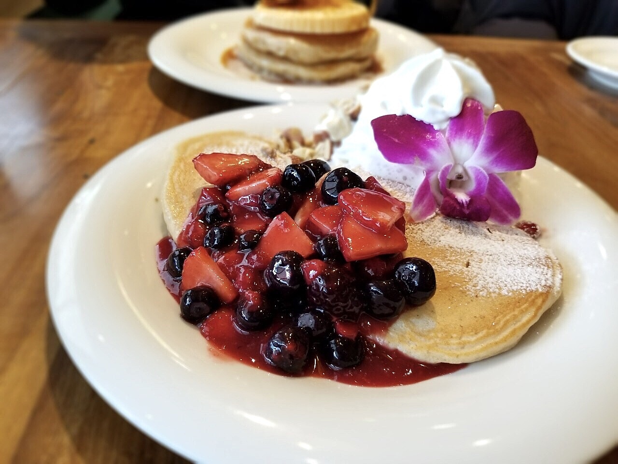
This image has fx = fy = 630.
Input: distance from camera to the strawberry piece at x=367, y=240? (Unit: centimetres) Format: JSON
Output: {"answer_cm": 25.1}
